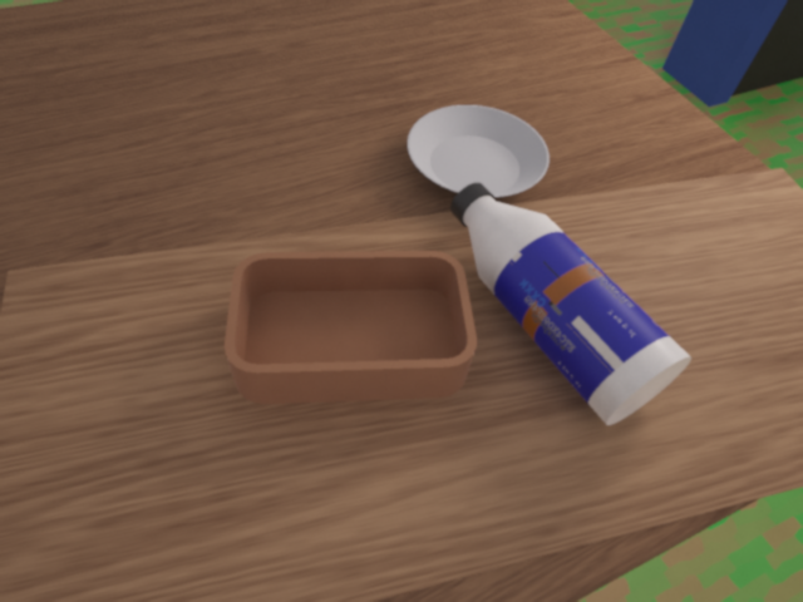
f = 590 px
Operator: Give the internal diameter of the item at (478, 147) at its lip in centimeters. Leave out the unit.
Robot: 11
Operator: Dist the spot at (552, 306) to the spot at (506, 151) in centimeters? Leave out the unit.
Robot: 20
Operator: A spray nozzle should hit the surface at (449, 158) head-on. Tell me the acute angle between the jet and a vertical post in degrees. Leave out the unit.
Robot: 0
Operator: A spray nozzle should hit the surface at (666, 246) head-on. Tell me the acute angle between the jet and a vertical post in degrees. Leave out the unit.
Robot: 0
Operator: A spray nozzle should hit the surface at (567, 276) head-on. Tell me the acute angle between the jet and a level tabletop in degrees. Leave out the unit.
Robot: 76
